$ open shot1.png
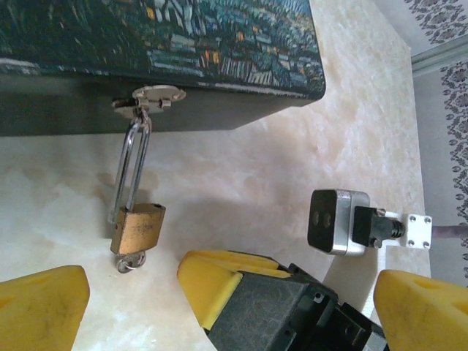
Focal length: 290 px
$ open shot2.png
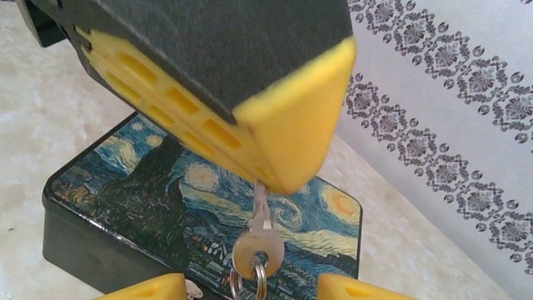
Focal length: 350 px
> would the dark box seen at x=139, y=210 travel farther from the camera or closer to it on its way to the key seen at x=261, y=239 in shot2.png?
Closer.
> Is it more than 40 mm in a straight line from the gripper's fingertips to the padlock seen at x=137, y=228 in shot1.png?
Yes.
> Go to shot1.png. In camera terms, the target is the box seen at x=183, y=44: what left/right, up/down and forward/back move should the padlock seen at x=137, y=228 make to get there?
Right 32 mm, then up 82 mm, then back 43 mm.
